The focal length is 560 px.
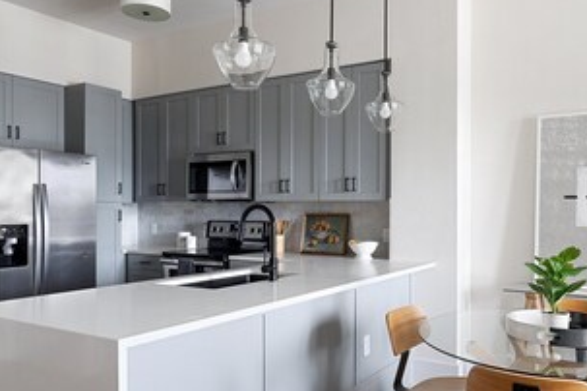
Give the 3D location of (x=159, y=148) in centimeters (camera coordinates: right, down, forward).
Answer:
(-126, -45, 551)

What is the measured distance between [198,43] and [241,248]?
203 centimetres

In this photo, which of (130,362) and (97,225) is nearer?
(130,362)

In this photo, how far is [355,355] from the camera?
318cm

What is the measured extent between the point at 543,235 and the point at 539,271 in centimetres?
162

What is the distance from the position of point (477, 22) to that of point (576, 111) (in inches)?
39.8

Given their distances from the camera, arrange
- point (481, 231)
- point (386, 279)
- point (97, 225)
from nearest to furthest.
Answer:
point (386, 279) → point (481, 231) → point (97, 225)

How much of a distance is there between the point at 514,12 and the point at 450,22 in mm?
501

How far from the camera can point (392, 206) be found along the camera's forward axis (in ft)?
13.6

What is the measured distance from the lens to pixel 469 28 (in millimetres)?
4110

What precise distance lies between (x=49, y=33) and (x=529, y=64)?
13.3 feet

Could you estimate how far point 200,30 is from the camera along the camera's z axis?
537 centimetres

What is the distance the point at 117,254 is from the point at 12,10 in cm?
225

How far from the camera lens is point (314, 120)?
454 centimetres

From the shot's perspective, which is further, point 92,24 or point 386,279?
point 92,24

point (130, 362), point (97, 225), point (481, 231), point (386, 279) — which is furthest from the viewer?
point (97, 225)

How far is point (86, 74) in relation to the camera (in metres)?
5.46

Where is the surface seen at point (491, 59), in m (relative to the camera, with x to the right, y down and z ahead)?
(1.47, -1.01, 4.04)

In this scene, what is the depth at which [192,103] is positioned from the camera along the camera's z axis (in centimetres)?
529

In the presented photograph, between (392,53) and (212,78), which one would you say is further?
(212,78)

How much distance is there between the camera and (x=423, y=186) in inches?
157

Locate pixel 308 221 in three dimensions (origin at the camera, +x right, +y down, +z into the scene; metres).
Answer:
(0.16, 0.23, 4.88)

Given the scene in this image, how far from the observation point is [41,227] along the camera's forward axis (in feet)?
13.9
